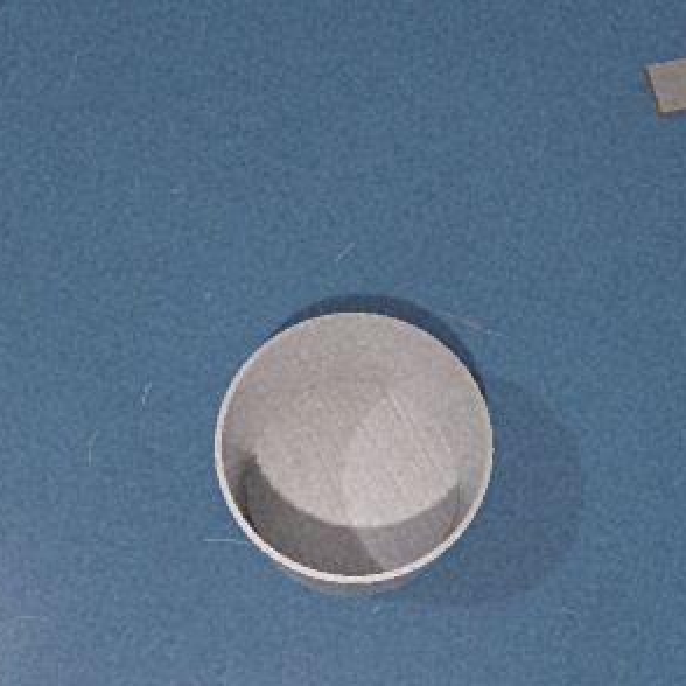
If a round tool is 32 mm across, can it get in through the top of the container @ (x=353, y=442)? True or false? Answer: True
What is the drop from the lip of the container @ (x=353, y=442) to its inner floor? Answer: 44 mm
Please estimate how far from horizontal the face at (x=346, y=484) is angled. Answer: 0°
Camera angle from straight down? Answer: 19°
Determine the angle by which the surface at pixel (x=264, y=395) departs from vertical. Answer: 2°
